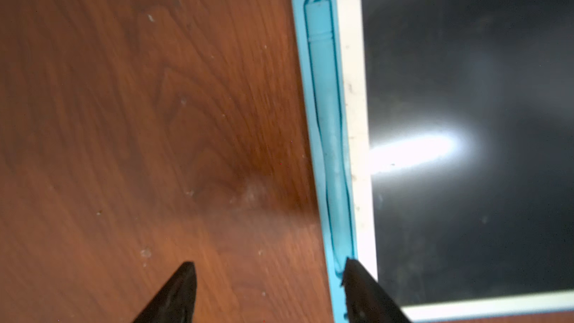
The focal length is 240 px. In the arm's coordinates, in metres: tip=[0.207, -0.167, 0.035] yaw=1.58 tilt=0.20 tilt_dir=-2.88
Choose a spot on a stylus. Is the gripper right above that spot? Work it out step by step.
Stylus: at (330, 120)
Where the gripper would land: (274, 225)
Gap right in the picture ~ 0.024 m
Gap up in the picture ~ 0.051 m
Picture right, in the arm's axes = (cos(yaw), sin(yaw)) = (cos(1.58), sin(1.58)) = (-0.009, 1.000)
Picture up, in the arm's axes = (-sin(yaw), cos(yaw)) = (-1.000, -0.009)
Move = gap right * picture right + gap up * picture up = 0.024 * (-0.009, 1.000) + 0.051 * (-1.000, -0.009) = (-0.051, 0.024) m
New position = tip + move = (0.207, -0.167) + (-0.051, 0.024) = (0.156, -0.143) m
Length of the move = sqrt((-0.051)**2 + 0.024**2) = 0.056 m
Lined up (within 0.02 m)? 0.056 >= 0.02, so no
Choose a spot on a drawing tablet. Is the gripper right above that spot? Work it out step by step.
Drawing tablet: at (490, 99)
Where the gripper would land: (274, 225)
Gap right in the picture ~ 0.088 m
Gap up in the picture ~ 0.060 m
Picture right, in the arm's axes = (cos(yaw), sin(yaw)) = (cos(1.58), sin(1.58)) = (-0.009, 1.000)
Picture up, in the arm's axes = (-sin(yaw), cos(yaw)) = (-1.000, -0.009)
Move = gap right * picture right + gap up * picture up = 0.088 * (-0.009, 1.000) + 0.060 * (-1.000, -0.009) = (-0.061, 0.087) m
New position = tip + move = (0.207, -0.167) + (-0.061, 0.087) = (0.146, -0.080) m
Length of the move = sqrt((-0.061)**2 + 0.087**2) = 0.106 m
Lined up (within 0.02 m)? 0.106 >= 0.02, so no
